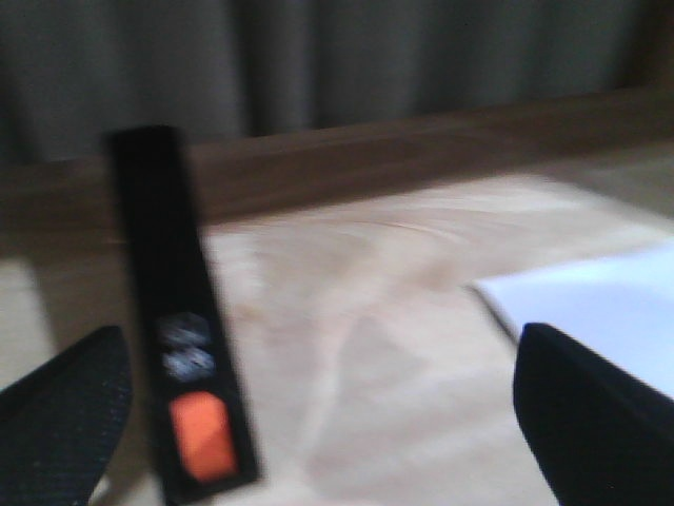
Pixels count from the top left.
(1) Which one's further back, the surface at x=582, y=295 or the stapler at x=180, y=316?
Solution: surface at x=582, y=295
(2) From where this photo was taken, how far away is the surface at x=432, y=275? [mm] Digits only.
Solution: 297
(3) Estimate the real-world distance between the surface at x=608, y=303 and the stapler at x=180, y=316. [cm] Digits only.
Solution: 22.7
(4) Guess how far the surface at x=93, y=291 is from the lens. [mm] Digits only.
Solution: 276
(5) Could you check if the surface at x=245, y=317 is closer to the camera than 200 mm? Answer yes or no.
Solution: no
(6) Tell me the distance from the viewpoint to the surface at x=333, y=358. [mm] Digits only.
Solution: 253
